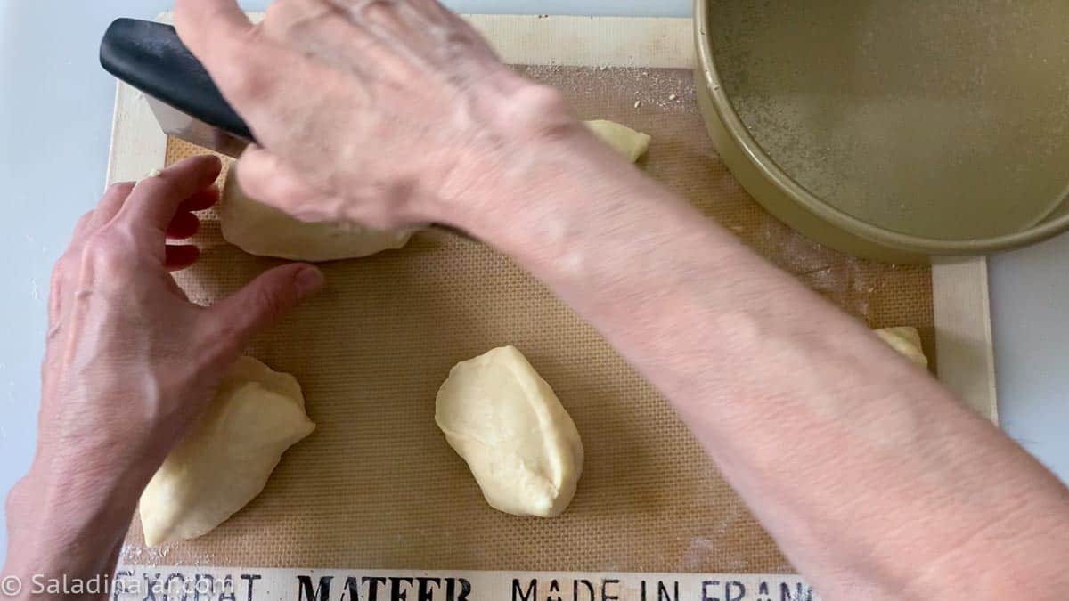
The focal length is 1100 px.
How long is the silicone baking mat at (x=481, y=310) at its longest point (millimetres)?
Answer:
around 393 millimetres
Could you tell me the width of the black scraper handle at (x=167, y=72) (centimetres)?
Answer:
It's about 2.4 centimetres across.
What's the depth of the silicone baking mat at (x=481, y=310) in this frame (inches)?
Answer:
21.2 inches or so.
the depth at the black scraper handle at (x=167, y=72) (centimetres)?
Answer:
The depth is 43.7 centimetres.
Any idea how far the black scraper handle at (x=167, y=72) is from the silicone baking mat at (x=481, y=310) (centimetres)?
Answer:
They're about 18.4 centimetres apart.
